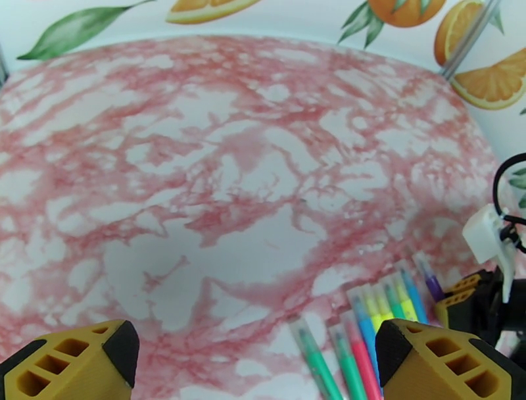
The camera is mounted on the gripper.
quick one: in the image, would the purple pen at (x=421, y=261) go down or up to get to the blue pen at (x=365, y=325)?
down

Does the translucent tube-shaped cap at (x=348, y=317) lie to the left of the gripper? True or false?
False.

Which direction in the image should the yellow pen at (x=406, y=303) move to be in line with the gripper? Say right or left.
left

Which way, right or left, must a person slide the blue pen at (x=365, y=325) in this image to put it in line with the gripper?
left

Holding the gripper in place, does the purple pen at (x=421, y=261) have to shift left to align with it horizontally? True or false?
True.

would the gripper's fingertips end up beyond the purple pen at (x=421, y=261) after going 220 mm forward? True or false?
True.

